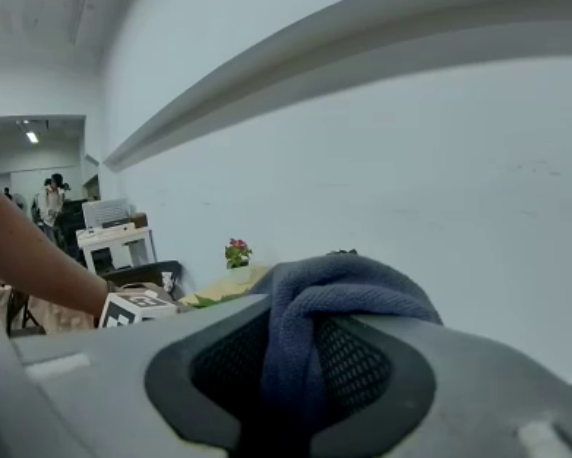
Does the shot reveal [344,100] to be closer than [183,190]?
Yes

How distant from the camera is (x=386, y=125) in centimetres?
49.8

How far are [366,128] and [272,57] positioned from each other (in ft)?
1.251

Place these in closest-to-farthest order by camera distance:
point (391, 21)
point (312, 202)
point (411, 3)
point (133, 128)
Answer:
point (411, 3), point (391, 21), point (312, 202), point (133, 128)

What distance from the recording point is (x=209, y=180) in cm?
103.3

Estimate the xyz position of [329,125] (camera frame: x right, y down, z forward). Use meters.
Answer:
(0.129, -0.304, 0.594)

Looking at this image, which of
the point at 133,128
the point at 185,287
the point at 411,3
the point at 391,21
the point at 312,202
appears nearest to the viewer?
the point at 411,3

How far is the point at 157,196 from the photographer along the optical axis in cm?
149.7

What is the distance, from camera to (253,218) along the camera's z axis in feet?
2.959

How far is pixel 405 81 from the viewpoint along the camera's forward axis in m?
0.430

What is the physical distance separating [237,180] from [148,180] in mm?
1097

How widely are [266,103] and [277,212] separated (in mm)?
404

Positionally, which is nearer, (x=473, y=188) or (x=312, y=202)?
(x=473, y=188)

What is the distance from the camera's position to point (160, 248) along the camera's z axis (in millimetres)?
1689

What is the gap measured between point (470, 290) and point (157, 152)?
1.772 metres

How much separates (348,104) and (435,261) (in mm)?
494

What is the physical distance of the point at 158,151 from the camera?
134.2 centimetres

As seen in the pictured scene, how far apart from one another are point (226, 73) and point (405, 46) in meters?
0.590

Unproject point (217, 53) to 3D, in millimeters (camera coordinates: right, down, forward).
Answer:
(-244, -578, 587)

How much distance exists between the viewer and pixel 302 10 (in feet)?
1.235

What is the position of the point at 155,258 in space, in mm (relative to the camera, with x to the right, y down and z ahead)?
(-1130, 281, 1817)

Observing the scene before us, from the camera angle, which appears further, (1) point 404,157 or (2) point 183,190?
(2) point 183,190

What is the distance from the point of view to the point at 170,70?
0.798 m
